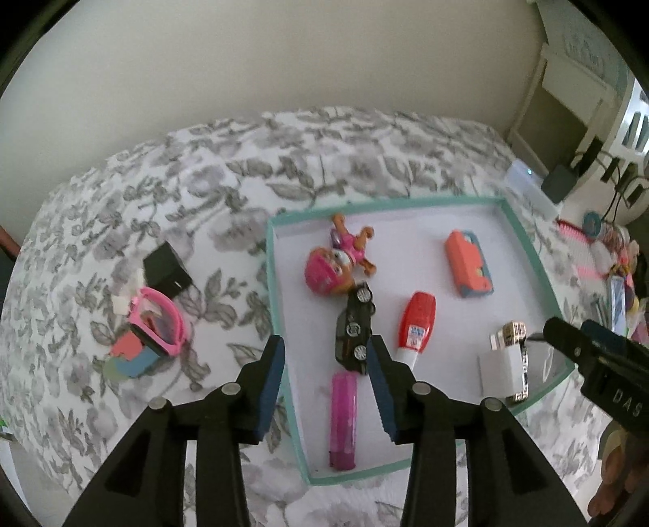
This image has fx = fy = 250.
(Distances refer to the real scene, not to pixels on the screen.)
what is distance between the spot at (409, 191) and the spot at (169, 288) 0.294 m
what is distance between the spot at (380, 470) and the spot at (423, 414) 0.122 m
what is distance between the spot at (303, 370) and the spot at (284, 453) 0.074 m
